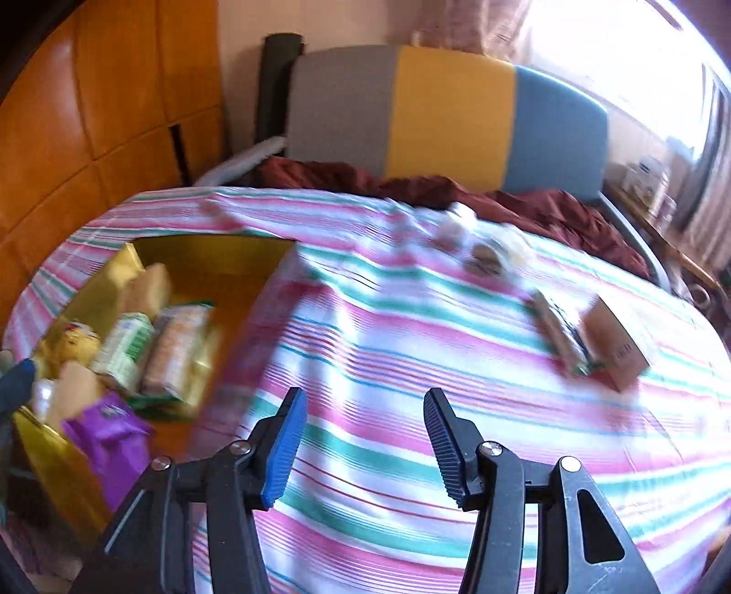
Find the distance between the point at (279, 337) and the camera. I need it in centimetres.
~22.1 centimetres
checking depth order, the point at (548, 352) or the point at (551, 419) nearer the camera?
The point at (551, 419)
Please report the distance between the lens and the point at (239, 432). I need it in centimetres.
~16.4 centimetres
